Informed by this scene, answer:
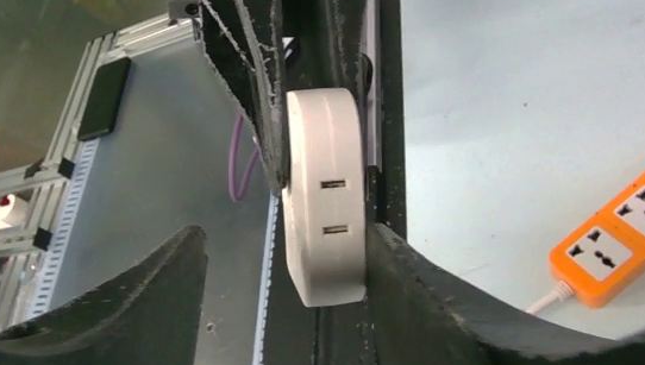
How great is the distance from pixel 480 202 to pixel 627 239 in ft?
0.421

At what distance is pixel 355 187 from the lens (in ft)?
0.458

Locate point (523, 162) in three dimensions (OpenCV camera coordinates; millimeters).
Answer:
(192, -20, 506)

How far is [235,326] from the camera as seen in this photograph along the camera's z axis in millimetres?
542

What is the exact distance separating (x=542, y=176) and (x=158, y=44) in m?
0.656

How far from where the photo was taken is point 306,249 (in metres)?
0.143

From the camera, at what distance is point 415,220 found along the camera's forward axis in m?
0.523

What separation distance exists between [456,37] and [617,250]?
1.012ft

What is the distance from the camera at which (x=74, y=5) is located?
1413 millimetres

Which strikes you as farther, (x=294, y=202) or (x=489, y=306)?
(x=294, y=202)

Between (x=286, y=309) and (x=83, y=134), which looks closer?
(x=286, y=309)

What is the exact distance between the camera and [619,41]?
52.4 centimetres

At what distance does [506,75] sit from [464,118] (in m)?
0.065

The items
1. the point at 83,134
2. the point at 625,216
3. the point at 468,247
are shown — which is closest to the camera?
the point at 625,216

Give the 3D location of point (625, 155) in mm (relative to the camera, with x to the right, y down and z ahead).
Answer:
(268, -25, 470)

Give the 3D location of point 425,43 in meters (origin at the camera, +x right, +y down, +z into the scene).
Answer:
(0.124, -0.169, 0.626)

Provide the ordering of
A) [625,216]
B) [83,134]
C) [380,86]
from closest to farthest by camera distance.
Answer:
[625,216] < [380,86] < [83,134]

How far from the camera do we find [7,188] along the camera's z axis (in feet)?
2.699

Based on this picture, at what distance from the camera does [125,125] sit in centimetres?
79.8

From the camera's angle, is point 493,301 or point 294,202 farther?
point 294,202

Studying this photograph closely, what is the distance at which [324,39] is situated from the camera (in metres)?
0.155

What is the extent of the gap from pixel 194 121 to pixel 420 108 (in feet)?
1.082

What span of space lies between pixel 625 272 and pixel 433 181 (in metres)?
0.189
